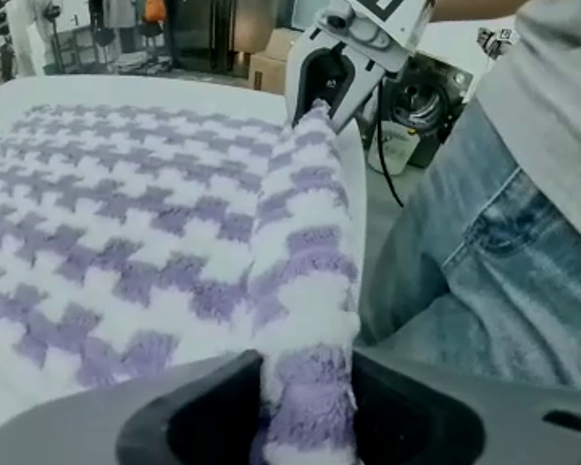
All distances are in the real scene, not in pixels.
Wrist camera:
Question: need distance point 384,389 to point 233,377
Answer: I get 49 mm.

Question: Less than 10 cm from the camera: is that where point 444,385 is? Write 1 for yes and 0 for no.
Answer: 1

